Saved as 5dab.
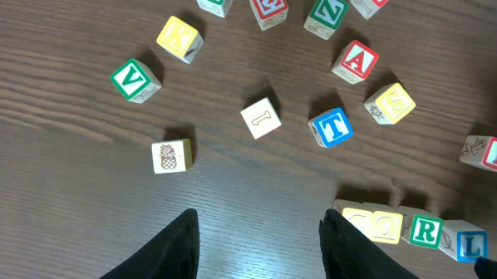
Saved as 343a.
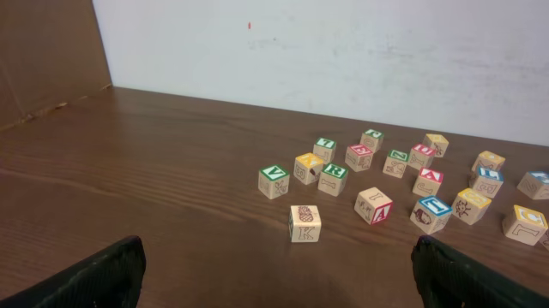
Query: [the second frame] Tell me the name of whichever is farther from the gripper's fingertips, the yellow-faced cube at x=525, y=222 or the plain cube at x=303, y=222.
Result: The yellow-faced cube
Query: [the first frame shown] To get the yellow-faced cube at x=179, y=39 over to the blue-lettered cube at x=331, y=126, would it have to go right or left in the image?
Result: Right
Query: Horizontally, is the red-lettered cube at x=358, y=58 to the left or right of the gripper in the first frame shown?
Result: Right
